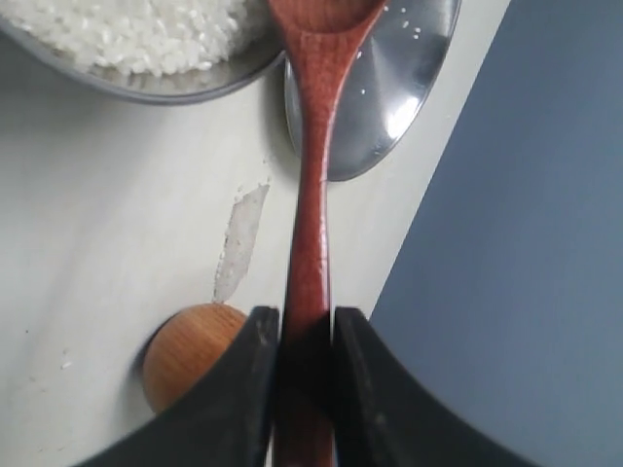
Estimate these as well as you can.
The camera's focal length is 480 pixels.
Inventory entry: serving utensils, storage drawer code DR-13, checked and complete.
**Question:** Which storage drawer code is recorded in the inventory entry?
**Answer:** The recorded storage drawer code is DR-13.

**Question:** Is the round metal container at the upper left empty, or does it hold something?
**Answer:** It holds white grains.

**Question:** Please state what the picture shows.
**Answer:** The picture shows a dark gripper holding a reddish-brown spoon above a pale surface, with a metal container of white grains, a shiny metal object and a rounded brown object nearby.

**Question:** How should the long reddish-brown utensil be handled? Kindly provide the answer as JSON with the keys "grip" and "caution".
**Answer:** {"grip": "Hold it firmly by the handle", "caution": "Avoid striking the nearby metal items when moving it"}

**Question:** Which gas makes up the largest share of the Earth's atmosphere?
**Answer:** Nitrogen makes up the largest share of the Earth's atmosphere.

**Question:** Roughly how far is pixel x=213, y=86 from pixel x=239, y=361 in the actual scene?
**Answer:** Estimated: 8.7 cm.

**Question:** distance camera the spoon at x=313, y=176
**Answer:** The depth is 11.0 cm.

